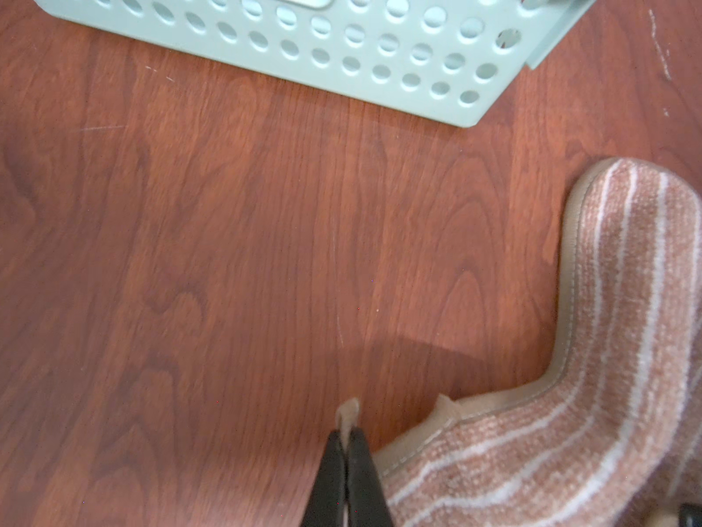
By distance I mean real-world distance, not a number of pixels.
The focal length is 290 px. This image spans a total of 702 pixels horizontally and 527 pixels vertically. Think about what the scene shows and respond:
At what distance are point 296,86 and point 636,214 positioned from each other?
0.19 m

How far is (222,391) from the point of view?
5.10 inches

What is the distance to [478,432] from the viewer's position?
12.2 cm

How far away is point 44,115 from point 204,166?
3.20 inches

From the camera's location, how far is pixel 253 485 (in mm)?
124

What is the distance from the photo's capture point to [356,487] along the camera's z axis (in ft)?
0.22

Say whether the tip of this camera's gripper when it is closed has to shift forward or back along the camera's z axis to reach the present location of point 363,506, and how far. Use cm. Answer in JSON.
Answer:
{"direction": "back", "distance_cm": 3.2}

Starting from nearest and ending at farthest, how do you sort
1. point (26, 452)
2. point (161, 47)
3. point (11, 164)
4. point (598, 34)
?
point (26, 452), point (11, 164), point (161, 47), point (598, 34)

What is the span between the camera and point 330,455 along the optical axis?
7.8 cm

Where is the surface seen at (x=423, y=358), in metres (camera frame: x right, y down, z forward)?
(0.035, 0.043, 0.142)

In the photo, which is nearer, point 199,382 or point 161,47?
point 199,382

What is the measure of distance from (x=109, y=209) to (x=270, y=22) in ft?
0.36

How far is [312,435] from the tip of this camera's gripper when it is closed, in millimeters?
44

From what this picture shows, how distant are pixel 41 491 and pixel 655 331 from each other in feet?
0.88

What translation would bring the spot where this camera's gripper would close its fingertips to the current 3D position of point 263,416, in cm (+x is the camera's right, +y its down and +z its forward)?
(-3.8, 1.1, 3.5)

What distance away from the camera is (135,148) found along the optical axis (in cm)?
14.7

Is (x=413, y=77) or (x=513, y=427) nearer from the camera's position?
(x=513, y=427)

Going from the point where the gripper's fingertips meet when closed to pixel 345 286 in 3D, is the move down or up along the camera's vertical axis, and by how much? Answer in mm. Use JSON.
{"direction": "up", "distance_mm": 41}

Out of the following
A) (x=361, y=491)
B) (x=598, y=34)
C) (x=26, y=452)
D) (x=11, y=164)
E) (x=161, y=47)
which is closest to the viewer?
(x=361, y=491)

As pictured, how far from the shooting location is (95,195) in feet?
0.46

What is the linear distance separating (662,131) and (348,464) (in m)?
0.26

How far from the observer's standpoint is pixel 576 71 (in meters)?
0.19

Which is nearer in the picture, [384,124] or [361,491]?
[361,491]

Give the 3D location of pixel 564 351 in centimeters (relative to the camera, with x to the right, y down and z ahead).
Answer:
(10.3, 4.0, 14.2)

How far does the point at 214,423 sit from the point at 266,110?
0.15 metres

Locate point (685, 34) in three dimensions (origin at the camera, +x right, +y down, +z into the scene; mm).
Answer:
(230, -147, 206)

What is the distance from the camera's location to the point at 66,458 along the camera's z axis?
0.388 ft
